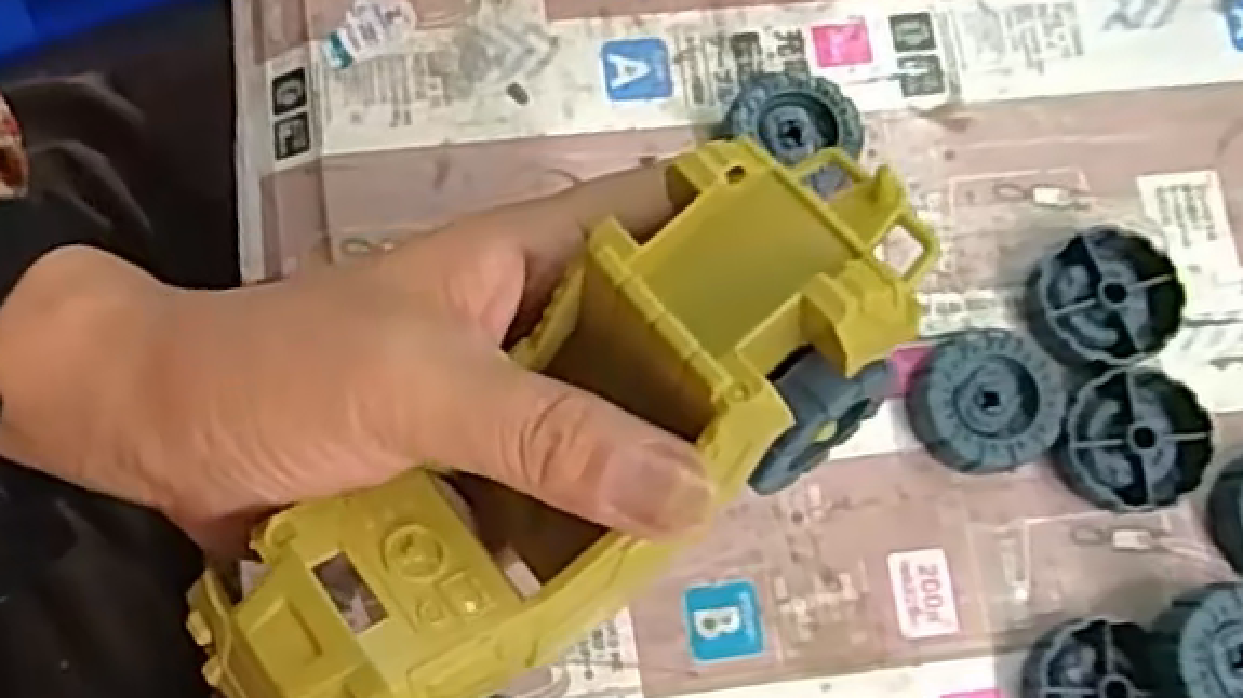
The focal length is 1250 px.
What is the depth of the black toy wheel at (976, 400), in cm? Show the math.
Edges: (903, 400), (1068, 400)
Actual span ≈ 4.6 cm
Span in the image = 1068 − 903 = 165 px
Distance from the camera = focal length × actual span / span in the image = 1250 × 4.6 / 165 = 34.8 cm
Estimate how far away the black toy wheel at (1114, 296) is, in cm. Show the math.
Edges: (1022, 296), (1186, 296)
Actual span ≈ 4.6 cm
Span in the image = 1186 − 1022 = 164 px
Distance from the camera = focal length × actual span / span in the image = 1250 × 4.6 / 164 = 35.1 cm
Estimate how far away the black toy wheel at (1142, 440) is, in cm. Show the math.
Edges: (1051, 454), (1214, 454)
Actual span ≈ 4.5 cm
Span in the image = 1214 − 1051 = 163 px
Distance from the camera = focal length × actual span / span in the image = 1250 × 4.5 / 163 = 34.5 cm
